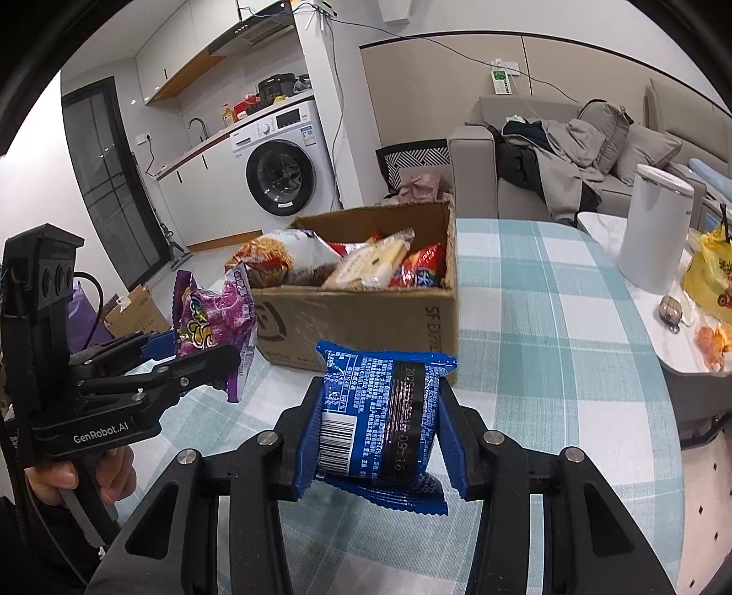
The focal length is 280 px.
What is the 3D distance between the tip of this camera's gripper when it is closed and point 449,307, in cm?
7.7

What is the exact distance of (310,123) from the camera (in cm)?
133.8

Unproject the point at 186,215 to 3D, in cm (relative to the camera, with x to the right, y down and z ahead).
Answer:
(-197.1, -103.3, 223.6)

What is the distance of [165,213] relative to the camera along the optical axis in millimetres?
2253

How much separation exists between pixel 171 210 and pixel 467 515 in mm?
3383

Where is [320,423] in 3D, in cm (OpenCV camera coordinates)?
(-2.3, 4.1, 10.1)

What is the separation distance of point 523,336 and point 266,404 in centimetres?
27.6

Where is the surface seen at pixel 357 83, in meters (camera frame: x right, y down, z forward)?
(-0.157, -1.650, 1.473)

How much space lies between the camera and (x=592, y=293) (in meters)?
0.285

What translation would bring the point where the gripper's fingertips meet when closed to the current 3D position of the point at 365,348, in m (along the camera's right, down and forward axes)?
(-0.012, -0.010, 0.099)

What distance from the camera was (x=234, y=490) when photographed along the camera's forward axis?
5.2 centimetres

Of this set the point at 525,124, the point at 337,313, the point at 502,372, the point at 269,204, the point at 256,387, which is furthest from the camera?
the point at 269,204

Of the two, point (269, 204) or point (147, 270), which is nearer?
point (269, 204)

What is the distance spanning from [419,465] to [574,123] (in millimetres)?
1700

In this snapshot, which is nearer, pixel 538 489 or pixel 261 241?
pixel 538 489

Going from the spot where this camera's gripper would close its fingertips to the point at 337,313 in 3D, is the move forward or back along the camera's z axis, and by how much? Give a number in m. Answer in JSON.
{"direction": "forward", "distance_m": 0.079}

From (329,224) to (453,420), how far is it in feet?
1.004

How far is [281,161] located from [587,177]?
5.883 ft

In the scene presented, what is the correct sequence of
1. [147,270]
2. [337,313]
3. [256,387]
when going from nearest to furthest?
[337,313] → [256,387] → [147,270]

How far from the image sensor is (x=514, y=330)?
0.273m

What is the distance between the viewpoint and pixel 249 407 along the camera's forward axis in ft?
0.870

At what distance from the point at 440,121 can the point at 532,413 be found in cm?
222.9

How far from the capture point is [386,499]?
87 mm

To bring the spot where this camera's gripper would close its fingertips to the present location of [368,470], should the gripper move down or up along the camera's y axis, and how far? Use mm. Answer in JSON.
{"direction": "down", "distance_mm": 20}

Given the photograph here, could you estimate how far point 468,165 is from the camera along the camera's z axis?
107.3cm

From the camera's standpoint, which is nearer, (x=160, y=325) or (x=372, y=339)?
(x=372, y=339)

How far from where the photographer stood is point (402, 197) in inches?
76.44
